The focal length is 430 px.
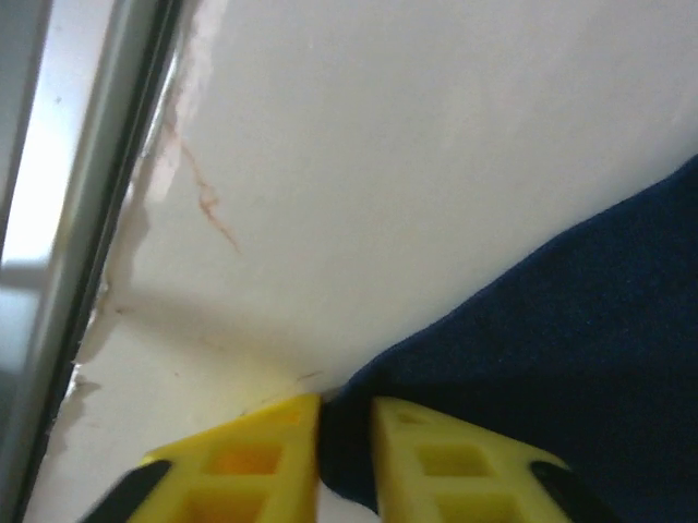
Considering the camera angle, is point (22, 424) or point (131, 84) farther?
point (22, 424)

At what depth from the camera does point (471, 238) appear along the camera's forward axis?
7.7cm

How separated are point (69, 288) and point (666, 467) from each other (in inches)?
5.04

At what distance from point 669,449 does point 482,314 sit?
51 mm

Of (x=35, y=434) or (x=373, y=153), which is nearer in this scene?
(x=373, y=153)

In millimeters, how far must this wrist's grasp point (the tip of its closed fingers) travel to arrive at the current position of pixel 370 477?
13

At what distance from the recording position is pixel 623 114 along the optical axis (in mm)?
69

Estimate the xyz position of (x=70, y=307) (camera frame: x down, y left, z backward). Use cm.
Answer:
(0.9, 5.5, -8.5)

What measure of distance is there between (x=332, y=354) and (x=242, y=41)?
59mm

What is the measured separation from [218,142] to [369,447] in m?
0.067

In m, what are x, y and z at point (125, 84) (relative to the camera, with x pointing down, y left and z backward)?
(-0.029, 0.036, -0.069)

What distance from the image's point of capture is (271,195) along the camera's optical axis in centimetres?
7.5

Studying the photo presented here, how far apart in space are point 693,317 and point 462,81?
0.199ft

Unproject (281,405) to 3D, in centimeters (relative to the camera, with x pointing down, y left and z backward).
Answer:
(2.8, 1.3, -8.4)

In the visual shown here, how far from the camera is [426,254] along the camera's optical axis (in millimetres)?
79

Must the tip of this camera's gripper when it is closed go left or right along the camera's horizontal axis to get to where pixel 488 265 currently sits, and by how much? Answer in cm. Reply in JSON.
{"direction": "right", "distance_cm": 2.5}

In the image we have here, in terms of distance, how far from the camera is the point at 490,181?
7.4cm

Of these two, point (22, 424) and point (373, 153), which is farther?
point (22, 424)

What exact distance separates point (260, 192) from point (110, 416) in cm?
6.3

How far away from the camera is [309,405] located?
0.083m

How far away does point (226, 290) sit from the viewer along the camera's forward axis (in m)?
0.082

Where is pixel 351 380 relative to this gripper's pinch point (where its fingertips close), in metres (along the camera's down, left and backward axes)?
(-0.009, 0.000, 0.005)

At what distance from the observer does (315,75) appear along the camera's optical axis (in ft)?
0.224

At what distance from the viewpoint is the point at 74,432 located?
96 mm
